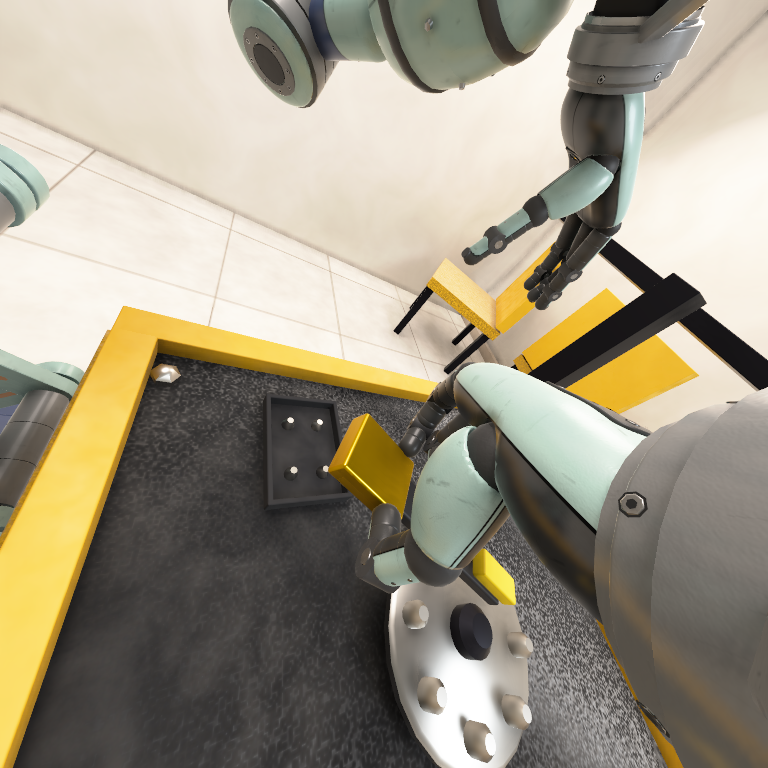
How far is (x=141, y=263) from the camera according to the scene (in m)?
1.123

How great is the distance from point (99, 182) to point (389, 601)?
6.388 ft

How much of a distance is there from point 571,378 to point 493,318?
47.42 inches

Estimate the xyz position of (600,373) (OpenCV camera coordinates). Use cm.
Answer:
(98.6, -4.8, 127.9)

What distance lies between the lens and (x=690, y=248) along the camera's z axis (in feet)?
4.935

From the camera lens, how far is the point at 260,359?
0.382 meters

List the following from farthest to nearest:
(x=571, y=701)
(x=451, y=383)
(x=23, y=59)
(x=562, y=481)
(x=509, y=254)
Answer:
(x=509, y=254), (x=23, y=59), (x=571, y=701), (x=451, y=383), (x=562, y=481)

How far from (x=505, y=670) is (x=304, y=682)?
216 millimetres

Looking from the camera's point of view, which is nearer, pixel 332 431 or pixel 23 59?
pixel 332 431

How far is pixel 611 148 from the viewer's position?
192mm

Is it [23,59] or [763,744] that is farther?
[23,59]

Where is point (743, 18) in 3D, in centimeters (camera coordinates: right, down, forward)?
(183.1, -186.1, 143.0)

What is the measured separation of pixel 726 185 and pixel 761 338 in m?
0.830

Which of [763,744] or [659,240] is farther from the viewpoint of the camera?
[659,240]

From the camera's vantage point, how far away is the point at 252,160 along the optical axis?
1.499 meters

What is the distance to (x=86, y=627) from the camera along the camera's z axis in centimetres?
19.9

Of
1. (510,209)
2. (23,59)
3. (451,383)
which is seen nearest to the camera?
(451,383)

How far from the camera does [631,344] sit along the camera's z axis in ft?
1.887

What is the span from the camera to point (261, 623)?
249mm

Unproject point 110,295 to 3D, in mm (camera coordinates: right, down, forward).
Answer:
(-953, -309, 979)

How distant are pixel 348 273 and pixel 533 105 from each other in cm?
138.8

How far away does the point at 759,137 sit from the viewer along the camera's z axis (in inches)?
53.91

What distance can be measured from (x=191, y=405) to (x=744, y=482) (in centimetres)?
39.2
